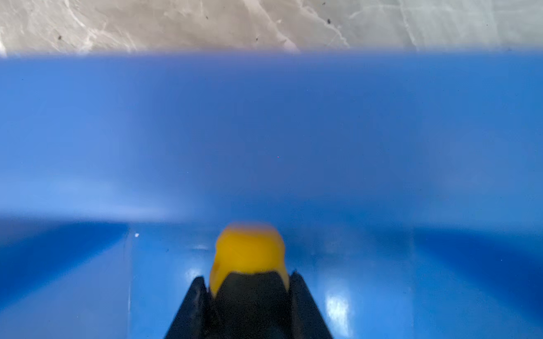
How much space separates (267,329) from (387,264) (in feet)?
0.251

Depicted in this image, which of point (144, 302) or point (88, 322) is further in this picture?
point (144, 302)

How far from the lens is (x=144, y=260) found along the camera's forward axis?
12.9cm

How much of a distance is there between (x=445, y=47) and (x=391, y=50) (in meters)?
0.024

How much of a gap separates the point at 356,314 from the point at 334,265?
0.83 inches

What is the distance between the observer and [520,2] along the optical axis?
0.129 m

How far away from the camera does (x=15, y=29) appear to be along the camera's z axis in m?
0.124

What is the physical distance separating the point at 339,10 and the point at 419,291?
0.397 ft

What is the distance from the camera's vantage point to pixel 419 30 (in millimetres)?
128

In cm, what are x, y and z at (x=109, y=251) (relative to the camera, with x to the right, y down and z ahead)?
(-6.6, 3.0, 11.1)

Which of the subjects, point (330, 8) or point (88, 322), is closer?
point (88, 322)

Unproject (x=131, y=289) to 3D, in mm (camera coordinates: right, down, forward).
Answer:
(-64, 50, 129)

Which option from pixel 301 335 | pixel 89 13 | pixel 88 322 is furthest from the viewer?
pixel 89 13

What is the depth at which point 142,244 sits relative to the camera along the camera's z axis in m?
0.129

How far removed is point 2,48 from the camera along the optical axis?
0.124 metres

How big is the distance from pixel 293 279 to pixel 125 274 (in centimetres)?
8.0

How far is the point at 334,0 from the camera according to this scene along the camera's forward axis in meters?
0.127

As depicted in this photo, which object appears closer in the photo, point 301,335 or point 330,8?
point 301,335

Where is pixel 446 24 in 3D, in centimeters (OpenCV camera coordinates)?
(8.1, -6.3, 12.9)

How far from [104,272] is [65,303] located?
0.062 feet

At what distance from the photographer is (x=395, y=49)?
0.129 metres

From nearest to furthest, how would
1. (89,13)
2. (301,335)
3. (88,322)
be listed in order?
(301,335) < (88,322) < (89,13)

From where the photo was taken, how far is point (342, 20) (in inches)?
5.02
